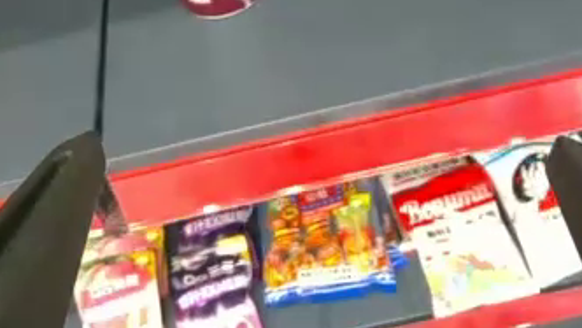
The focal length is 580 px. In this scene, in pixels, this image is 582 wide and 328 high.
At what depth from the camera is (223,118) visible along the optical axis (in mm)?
366

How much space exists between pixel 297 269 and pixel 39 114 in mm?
397

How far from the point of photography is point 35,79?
42.5 cm

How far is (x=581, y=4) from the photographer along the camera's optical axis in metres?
0.37

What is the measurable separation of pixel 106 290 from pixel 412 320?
39.2cm

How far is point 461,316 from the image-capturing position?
0.69 metres

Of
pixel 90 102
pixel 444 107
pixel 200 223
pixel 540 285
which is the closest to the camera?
pixel 444 107

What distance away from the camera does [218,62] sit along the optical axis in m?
0.40

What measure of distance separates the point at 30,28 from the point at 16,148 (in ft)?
0.42

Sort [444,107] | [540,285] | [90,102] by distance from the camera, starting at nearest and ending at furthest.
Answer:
1. [444,107]
2. [90,102]
3. [540,285]

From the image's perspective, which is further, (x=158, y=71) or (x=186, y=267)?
(x=186, y=267)

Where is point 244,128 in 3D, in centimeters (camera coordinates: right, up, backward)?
(-2.9, 2.1, -35.7)

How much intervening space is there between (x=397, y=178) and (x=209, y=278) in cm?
28.5

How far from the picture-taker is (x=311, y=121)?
1.163 ft

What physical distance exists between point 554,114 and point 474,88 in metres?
0.05

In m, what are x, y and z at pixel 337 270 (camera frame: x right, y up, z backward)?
(0.058, -0.133, -0.702)

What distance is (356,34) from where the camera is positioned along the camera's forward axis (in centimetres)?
39.1

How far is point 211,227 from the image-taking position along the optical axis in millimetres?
780

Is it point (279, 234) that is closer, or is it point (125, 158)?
point (125, 158)

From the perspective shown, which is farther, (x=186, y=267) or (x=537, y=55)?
(x=186, y=267)

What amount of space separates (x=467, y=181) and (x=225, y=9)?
0.43 meters

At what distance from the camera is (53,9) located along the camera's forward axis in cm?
47.3

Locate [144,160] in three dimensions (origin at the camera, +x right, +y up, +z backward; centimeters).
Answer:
(-9.2, 0.2, -36.0)
